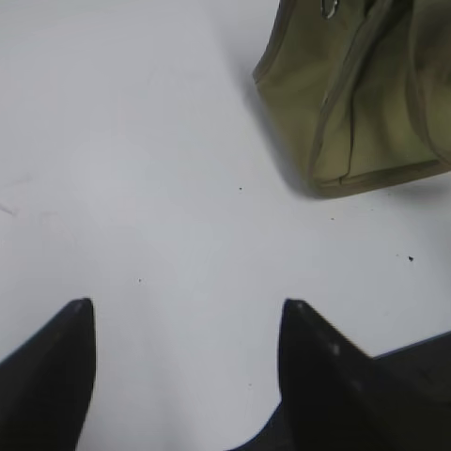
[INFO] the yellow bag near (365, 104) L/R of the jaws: right
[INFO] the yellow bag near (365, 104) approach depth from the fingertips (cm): 24
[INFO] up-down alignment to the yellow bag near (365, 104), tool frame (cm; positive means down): -3
